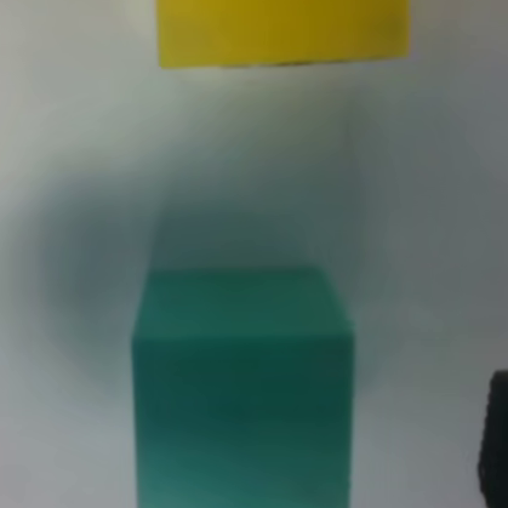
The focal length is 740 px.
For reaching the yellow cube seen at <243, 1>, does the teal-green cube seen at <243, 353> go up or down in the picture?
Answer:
Up
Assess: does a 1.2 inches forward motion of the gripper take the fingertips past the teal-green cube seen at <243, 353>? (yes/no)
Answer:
Yes
